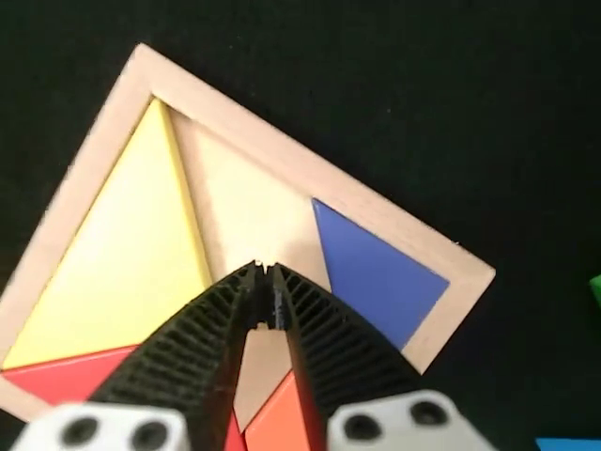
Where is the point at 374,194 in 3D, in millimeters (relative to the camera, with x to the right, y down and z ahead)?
(24, -8, 130)

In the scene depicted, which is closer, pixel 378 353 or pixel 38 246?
pixel 378 353

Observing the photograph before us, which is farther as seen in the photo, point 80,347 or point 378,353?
point 80,347

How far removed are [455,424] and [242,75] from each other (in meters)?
0.10

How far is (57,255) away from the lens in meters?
0.13

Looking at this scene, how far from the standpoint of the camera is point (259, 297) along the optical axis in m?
0.12

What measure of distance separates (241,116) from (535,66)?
88mm

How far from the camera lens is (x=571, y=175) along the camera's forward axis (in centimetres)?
13.0

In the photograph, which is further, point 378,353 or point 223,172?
point 223,172

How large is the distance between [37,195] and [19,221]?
1.0cm

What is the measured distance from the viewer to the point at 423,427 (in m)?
0.07

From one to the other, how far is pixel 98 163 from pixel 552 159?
0.14 m

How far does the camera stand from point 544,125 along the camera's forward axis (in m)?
0.13

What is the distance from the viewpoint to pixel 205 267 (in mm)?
136

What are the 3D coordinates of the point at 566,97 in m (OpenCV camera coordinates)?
(0.080, -0.036, 0.127)

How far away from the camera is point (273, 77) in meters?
0.13

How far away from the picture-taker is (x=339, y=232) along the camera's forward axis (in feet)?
0.43

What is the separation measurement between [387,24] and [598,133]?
0.07 metres

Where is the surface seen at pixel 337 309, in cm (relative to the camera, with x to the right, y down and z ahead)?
(1.1, 2.3, 10.8)

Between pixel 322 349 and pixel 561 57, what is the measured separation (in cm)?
10.9

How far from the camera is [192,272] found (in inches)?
5.26
